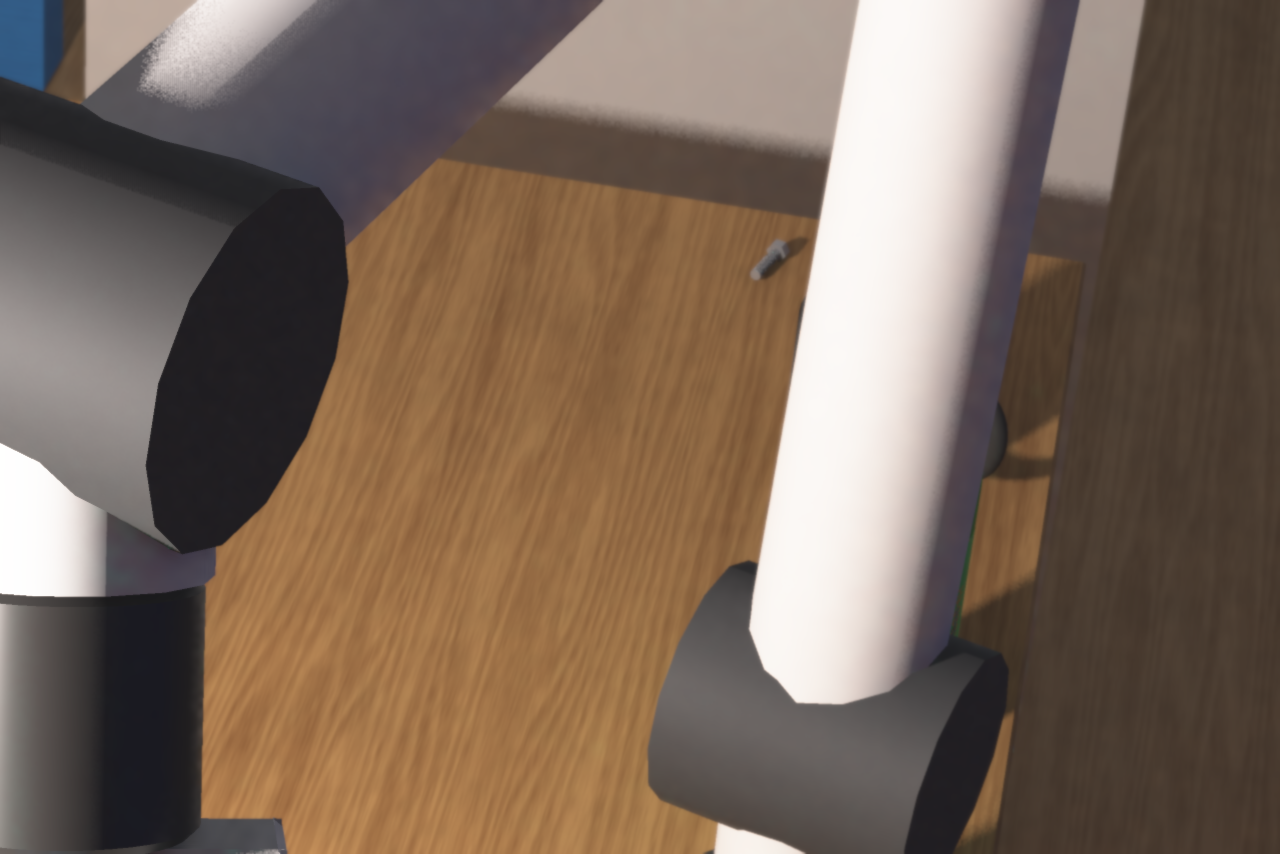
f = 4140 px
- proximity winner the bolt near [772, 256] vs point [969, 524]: Point [969, 524].
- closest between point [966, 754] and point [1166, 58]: Point [966, 754].
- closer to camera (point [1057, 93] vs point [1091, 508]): Point [1057, 93].
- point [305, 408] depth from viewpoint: 1.09 m.
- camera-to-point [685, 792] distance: 1.58 m.
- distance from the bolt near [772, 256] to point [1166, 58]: 1.53 m.
